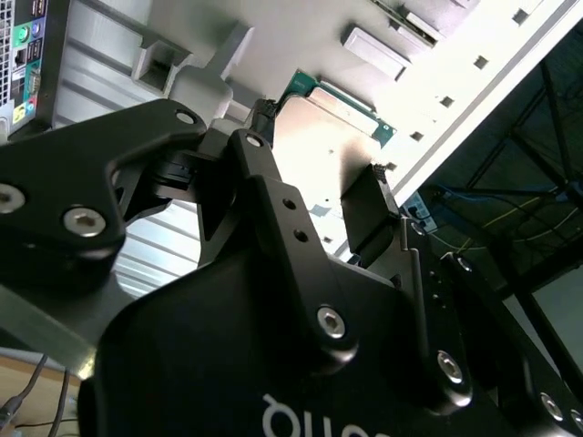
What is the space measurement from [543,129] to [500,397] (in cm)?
134.9

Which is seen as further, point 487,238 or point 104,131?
point 487,238

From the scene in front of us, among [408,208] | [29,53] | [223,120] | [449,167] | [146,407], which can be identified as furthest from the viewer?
[408,208]

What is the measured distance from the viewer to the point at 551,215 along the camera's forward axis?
1.380 meters

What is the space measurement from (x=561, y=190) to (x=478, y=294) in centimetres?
107.2

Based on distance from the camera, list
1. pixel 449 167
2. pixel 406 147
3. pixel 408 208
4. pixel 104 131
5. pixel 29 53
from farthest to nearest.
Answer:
pixel 408 208
pixel 449 167
pixel 406 147
pixel 29 53
pixel 104 131

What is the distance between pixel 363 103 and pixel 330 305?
0.924 ft

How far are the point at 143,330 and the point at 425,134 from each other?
0.340 meters

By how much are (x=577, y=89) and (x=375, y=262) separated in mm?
1358

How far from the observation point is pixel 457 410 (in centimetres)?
7.6

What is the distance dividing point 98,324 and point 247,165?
54 mm

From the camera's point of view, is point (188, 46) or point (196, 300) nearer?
point (196, 300)

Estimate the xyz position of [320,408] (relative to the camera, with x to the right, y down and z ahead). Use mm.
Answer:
(5, 33, 62)

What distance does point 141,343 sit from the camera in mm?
56

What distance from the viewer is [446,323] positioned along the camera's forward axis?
8.7 centimetres

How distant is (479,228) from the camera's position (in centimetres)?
142.1

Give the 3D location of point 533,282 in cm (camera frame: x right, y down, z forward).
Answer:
(84.2, 22.6, 123.3)

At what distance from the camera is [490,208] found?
4.469 feet

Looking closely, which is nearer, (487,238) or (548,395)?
(548,395)

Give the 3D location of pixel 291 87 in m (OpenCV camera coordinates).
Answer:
(0.001, -0.049, 0.136)

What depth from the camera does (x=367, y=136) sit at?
14.4 centimetres

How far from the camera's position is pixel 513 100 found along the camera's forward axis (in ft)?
3.641

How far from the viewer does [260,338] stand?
0.067 metres
